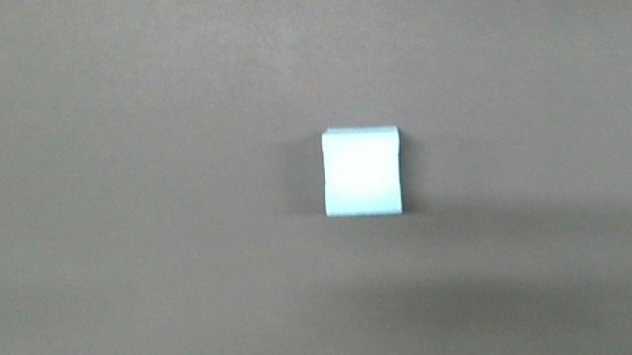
Query: In the real world, how wide is the blue block near (360, 156)?
[a] 2.6 centimetres [b] 5.5 centimetres [c] 0.6 centimetres [d] 1.2 centimetres
Result: [b] 5.5 centimetres
Query: How far does the blue block near (360, 156) lie from the point of view of this shot?
[a] 40.4 centimetres [b] 341.1 centimetres [c] 167.4 centimetres [d] 82.2 centimetres
Result: [a] 40.4 centimetres
